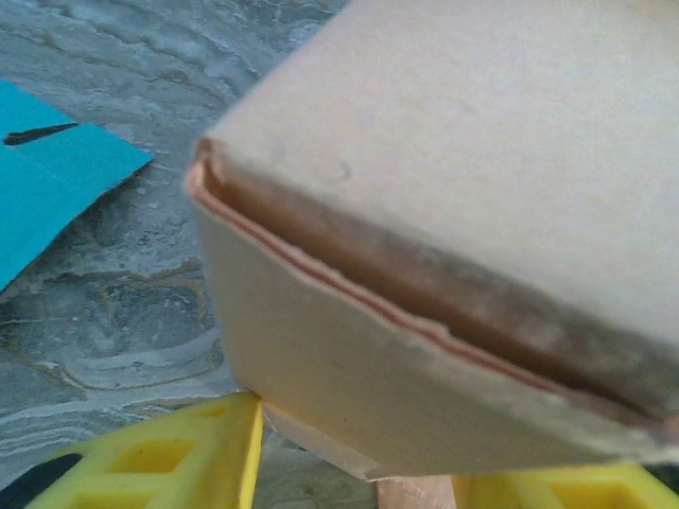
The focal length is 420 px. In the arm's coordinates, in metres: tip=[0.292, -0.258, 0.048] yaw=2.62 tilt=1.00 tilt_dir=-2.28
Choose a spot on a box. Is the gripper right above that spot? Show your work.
Box: pixel (479, 160)
Going straight down, the gripper lands at: (350, 411)
Gap right in the picture ≈ -0.009 m (measured in the arm's xy plane; from this camera angle, the point appears right of the landing spot)
Gap up in the picture ≈ 0.009 m
Picture right, in the arm's axes = (cos(yaw), sin(yaw)) = (cos(2.62), sin(2.62)) = (-0.867, 0.498)
Picture up, in the arm's axes = (-sin(yaw), cos(yaw)) = (-0.498, -0.867)
Move = gap right × picture right + gap up × picture up = -0.009 × (-0.867, 0.498) + 0.009 × (-0.498, -0.867) = (0.003, -0.012) m
Target = tip + move = (0.292, -0.258) + (0.003, -0.012) = (0.295, -0.270) m
Distance to move = √(0.003² + (-0.012)²) = 0.012 m
Lined up (within 0.02 m)? 0.012 < 0.02, so yes
